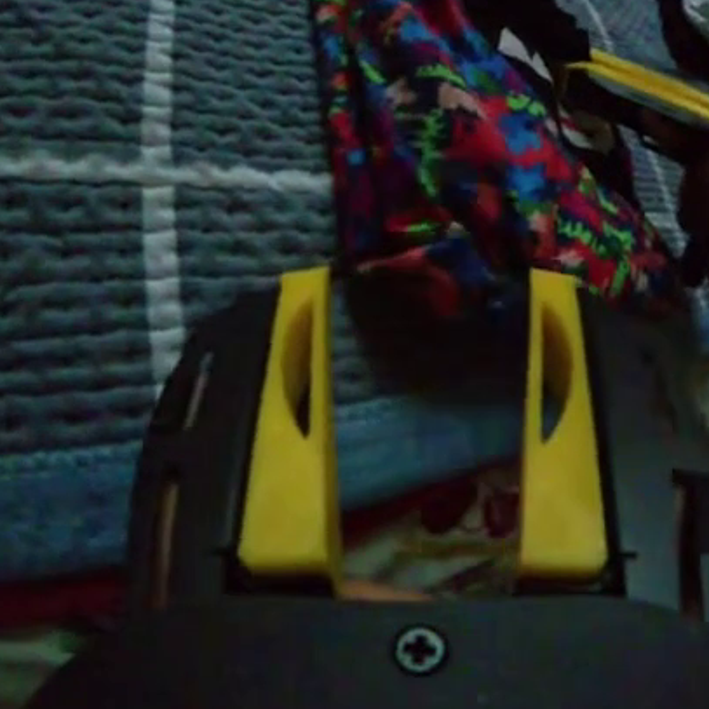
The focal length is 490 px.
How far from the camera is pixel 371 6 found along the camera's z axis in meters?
0.200

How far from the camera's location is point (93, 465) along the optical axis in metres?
0.143

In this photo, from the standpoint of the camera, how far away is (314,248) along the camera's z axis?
0.194 m

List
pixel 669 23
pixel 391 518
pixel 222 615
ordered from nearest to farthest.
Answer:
pixel 222 615, pixel 391 518, pixel 669 23

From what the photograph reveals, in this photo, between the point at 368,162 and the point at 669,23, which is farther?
the point at 669,23

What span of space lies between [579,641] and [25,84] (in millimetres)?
225

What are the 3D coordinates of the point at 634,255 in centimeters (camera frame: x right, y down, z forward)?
(13.9, -4.6, 21.3)

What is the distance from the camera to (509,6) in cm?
23.2

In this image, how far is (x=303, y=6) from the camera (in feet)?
0.709

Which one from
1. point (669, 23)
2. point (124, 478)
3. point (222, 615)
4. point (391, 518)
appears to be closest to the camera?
point (222, 615)

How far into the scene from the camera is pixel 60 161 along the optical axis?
15.2cm

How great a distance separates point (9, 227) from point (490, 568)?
0.777 ft

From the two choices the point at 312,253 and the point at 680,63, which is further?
the point at 680,63

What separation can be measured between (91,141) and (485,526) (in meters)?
0.227

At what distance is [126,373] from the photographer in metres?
0.154

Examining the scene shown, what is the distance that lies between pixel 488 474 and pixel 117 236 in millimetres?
181

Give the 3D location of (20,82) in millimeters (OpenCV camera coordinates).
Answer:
(-133, -96, 146)

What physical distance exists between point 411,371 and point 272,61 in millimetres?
157

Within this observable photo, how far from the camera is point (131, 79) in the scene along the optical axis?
16.8 cm

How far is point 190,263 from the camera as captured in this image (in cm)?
17.1

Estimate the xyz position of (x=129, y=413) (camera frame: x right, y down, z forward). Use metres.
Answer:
(-0.073, 0.021, 0.152)

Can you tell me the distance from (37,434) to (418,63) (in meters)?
0.205

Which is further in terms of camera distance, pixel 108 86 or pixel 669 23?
pixel 669 23
